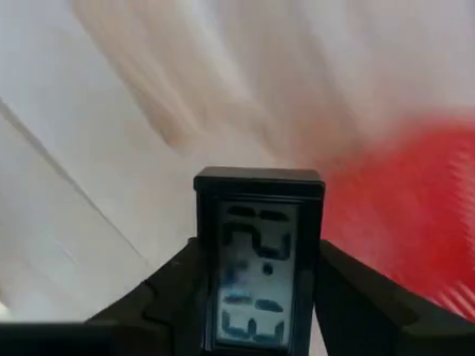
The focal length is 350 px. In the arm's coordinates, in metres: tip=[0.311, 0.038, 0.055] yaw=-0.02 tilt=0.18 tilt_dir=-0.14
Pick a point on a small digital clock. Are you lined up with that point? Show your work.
Small digital clock: pixel (257, 272)
Going straight down, the gripper lands at: (261, 255)
Gap right in the image ~ -0.004 m
Gap up in the image ~ 0.001 m
Image right, in the arm's axes = (cos(yaw), sin(yaw)) = (cos(-0.02), sin(-0.02)) = (1.000, -0.020)
Image up, in the arm's axes = (-sin(yaw), cos(yaw)) = (0.020, 1.000)
Move = gap right * image right + gap up * image up = -0.004 * (1.000, -0.020) + 0.001 * (0.020, 1.000) = (-0.004, 0.001) m
New position = tip + move = (0.311, 0.038) + (-0.004, 0.001) = (0.307, 0.039) m
Length of the move = sqrt((-0.004)**2 + 0.001**2) = 0.004 m
Lined up (within 0.02 m)? 0.004 < 0.02, so yes
